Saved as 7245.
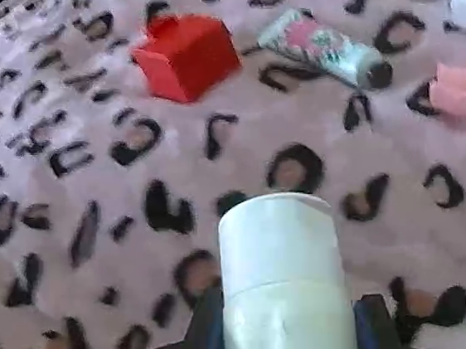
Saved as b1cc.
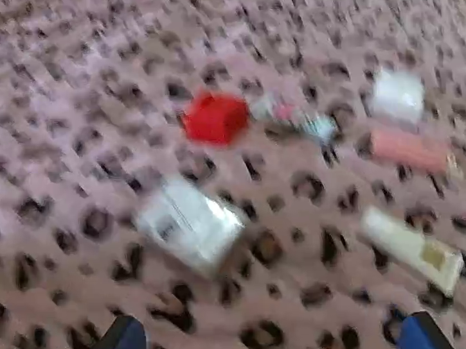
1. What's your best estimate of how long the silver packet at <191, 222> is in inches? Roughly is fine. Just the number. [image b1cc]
3
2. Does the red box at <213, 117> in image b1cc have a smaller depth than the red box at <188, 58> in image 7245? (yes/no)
No.
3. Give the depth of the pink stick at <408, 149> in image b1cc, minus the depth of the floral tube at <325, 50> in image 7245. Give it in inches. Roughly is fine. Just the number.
3
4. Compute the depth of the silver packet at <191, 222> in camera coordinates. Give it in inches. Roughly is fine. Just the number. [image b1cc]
13
